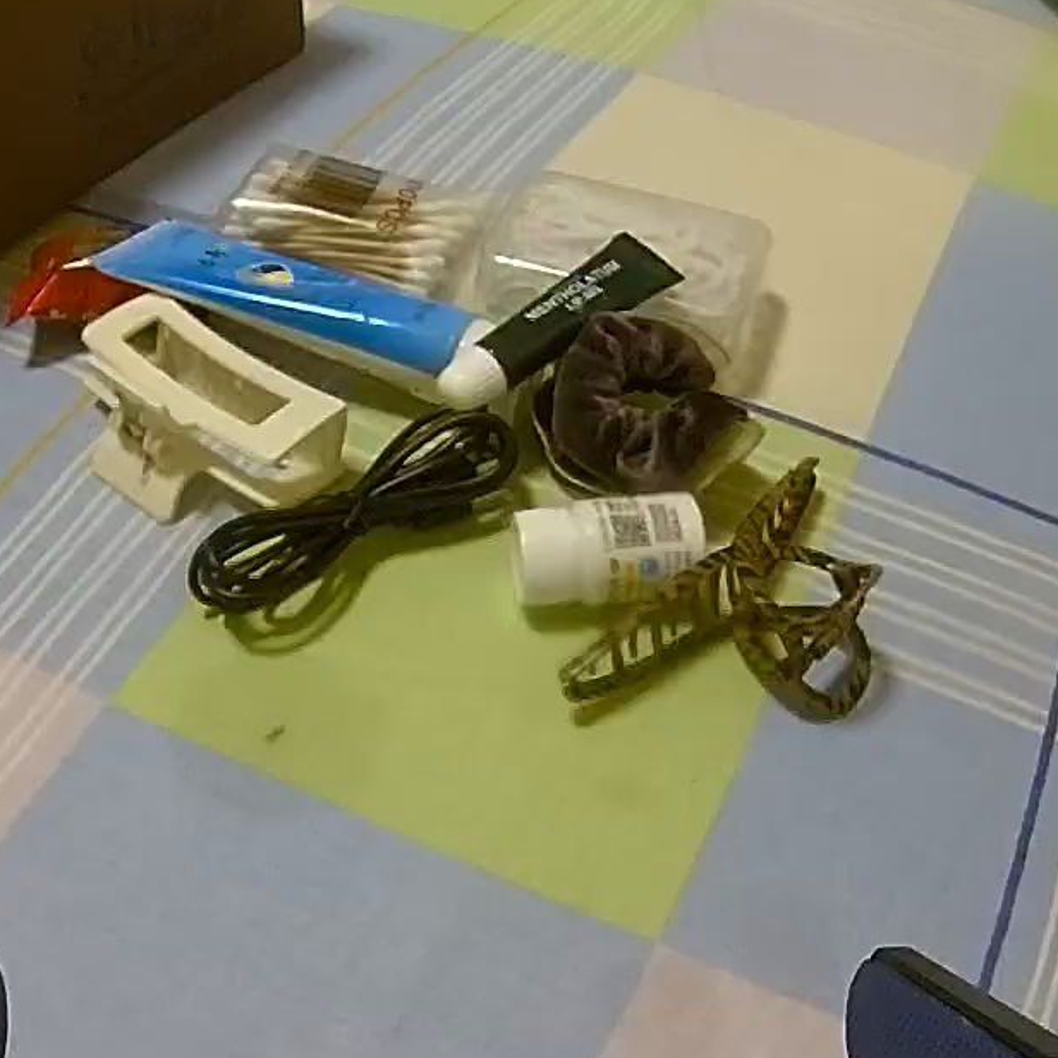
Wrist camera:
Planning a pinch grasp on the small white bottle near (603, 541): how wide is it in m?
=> 0.027 m.
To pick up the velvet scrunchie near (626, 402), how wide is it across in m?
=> 0.046 m.
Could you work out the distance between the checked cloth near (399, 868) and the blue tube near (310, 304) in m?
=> 0.172 m.
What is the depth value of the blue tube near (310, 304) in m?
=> 0.367 m.
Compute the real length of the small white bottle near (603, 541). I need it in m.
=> 0.049 m.
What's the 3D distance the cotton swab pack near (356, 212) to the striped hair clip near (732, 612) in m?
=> 0.181 m.
